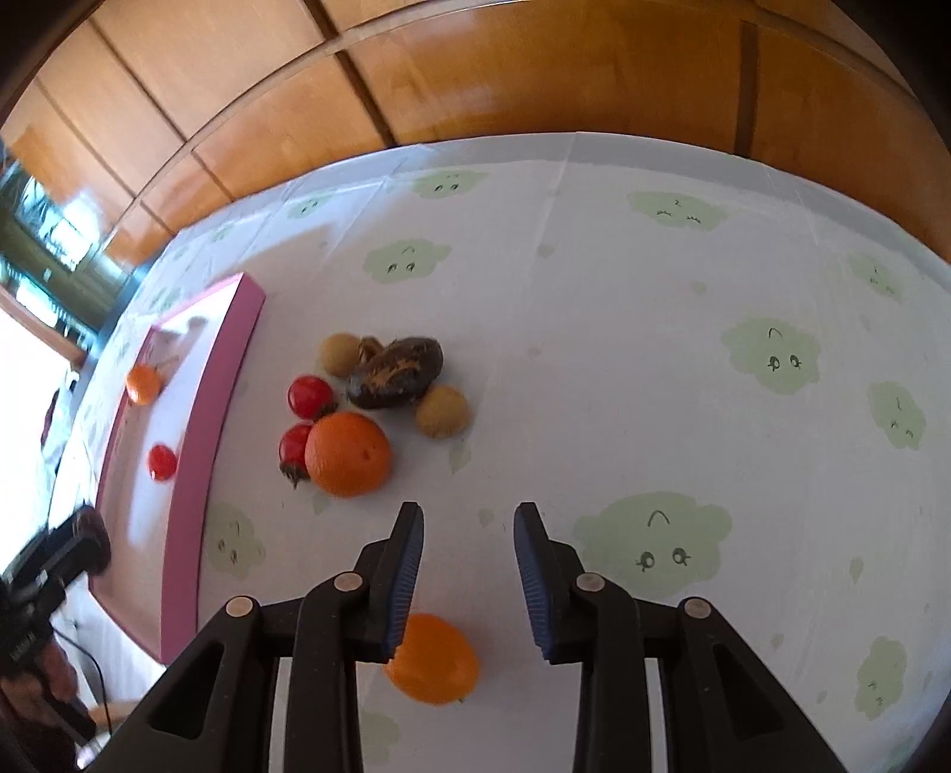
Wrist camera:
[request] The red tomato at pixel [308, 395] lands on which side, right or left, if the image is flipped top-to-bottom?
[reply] left
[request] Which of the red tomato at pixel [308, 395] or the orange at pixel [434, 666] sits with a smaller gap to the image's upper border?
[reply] the red tomato
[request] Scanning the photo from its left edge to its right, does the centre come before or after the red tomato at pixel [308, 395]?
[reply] after
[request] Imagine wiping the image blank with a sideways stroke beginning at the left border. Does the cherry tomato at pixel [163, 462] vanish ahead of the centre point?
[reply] yes
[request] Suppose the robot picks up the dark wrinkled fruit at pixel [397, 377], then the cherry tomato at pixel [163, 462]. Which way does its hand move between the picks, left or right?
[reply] left
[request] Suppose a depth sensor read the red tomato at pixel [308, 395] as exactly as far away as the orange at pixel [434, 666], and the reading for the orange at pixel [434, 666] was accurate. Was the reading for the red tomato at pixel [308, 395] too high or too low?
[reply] too low
